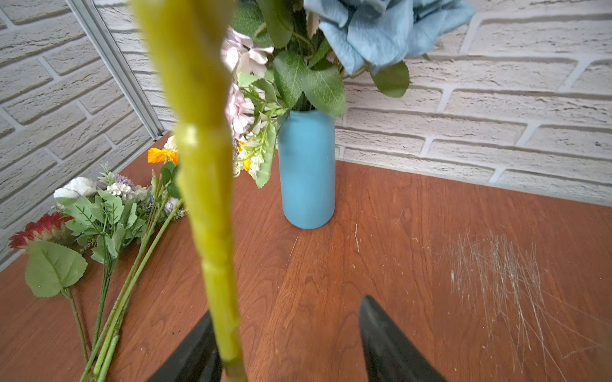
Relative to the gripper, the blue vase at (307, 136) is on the right.
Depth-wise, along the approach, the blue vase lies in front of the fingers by 196mm.
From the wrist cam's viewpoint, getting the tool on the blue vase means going up.
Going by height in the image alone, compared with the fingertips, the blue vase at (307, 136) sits higher.
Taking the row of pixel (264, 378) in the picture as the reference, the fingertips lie above it.
